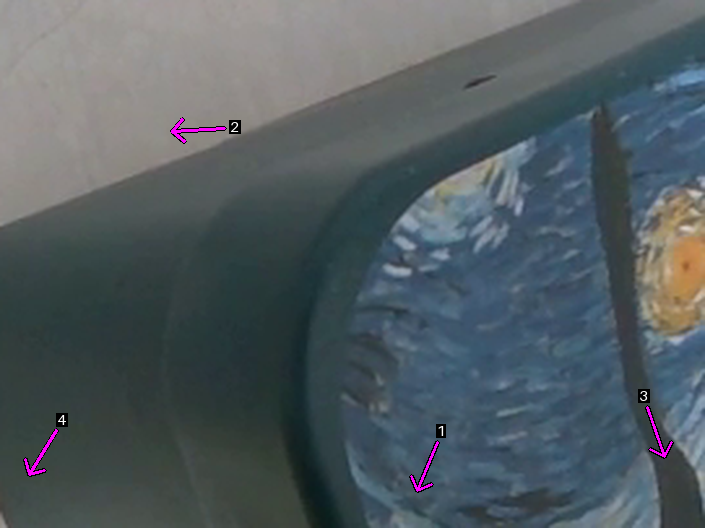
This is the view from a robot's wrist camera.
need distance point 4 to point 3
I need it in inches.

2.5

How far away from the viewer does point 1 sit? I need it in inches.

2.6

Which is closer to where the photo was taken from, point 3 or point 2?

point 3

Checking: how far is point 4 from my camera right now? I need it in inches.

4.1

